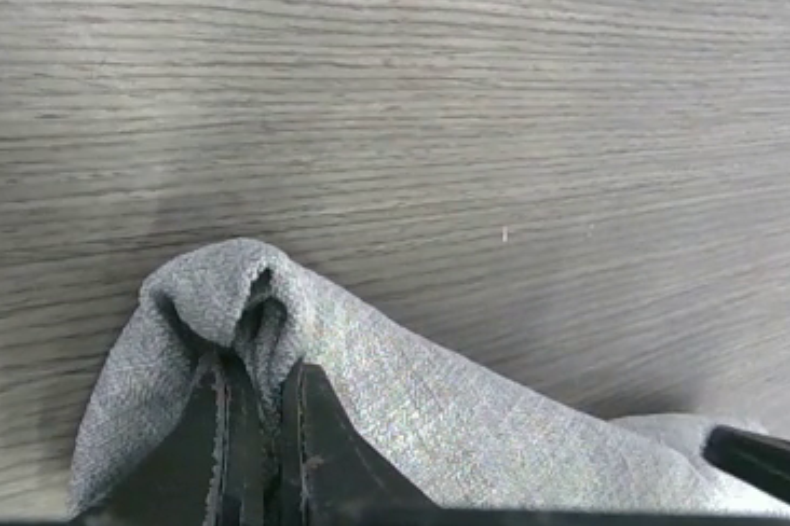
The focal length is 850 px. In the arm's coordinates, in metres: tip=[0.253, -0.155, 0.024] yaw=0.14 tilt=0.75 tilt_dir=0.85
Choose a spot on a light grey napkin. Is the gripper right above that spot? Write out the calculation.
Light grey napkin: at (465, 430)
Spot straight below the gripper: (223, 343)
Gap right in the image ≈ 0.041 m
Gap up in the image ≈ -0.022 m
Image right, in the arm's axes = (cos(yaw), sin(yaw)) = (cos(0.14), sin(0.14)) = (0.990, 0.140)
Image up, in the arm's axes = (-sin(yaw), cos(yaw)) = (-0.140, 0.990)
Move = gap right · image right + gap up · image up = 0.041 · (0.990, 0.140) + (-0.022) · (-0.140, 0.990) = (0.044, -0.016) m
New position = tip + move = (0.253, -0.155) + (0.044, -0.016) = (0.297, -0.171) m
Distance to move = √(0.044² + (-0.016)²) = 0.047 m
Lined up (within 0.02 m)? 0.047 ≥ 0.02, so no
